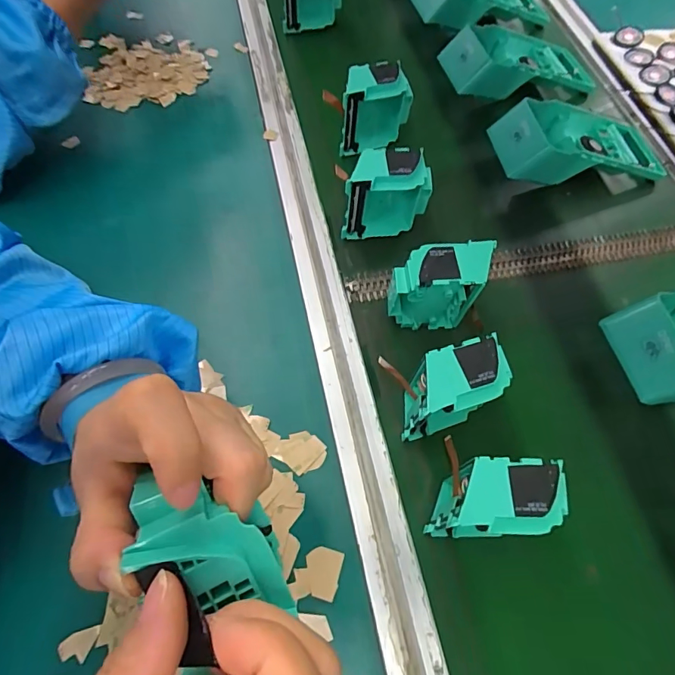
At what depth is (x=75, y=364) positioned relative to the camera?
0.229 m

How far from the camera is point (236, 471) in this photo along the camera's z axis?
15.5 cm

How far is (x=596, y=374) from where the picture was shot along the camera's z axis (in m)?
0.378

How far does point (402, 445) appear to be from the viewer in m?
0.340

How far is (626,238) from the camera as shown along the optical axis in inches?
17.41

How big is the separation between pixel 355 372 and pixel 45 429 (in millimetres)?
214

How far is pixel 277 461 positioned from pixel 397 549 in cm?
10.4

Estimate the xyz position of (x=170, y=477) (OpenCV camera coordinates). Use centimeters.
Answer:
(-5.1, 4.3, 13.5)

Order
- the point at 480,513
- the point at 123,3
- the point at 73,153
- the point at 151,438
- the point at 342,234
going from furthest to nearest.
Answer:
the point at 123,3, the point at 73,153, the point at 342,234, the point at 480,513, the point at 151,438

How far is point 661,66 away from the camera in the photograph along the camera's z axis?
1.815ft

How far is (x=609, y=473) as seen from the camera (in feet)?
1.123

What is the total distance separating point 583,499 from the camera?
328 millimetres

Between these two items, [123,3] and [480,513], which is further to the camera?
[123,3]

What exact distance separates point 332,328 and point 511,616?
24.3 cm

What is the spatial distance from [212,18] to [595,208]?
54.6cm

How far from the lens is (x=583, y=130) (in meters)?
0.488

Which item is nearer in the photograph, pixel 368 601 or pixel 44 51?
pixel 368 601

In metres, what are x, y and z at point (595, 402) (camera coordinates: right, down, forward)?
(0.216, 0.055, 0.368)

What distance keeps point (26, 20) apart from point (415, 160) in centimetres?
33.8

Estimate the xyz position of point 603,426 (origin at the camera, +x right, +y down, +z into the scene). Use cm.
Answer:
(21.7, 7.2, 35.8)

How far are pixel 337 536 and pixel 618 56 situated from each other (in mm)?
688

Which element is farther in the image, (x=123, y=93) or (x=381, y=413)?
(x=123, y=93)

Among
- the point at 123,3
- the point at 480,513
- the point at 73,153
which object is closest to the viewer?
the point at 480,513
